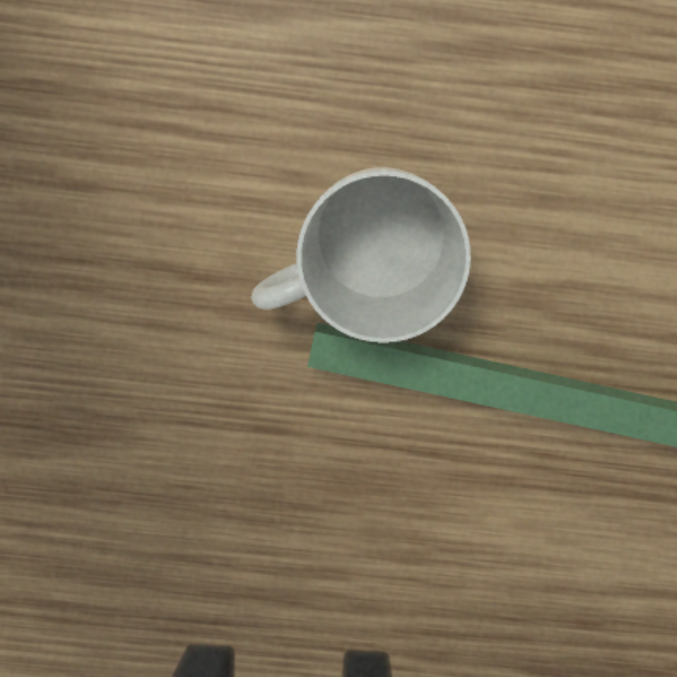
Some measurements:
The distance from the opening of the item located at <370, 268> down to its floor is 65 millimetres.
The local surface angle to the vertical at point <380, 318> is 3°.
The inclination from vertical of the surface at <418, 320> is 2°.
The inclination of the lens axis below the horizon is 74°.
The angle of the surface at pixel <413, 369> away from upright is 90°.
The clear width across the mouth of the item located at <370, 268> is 70 millimetres.
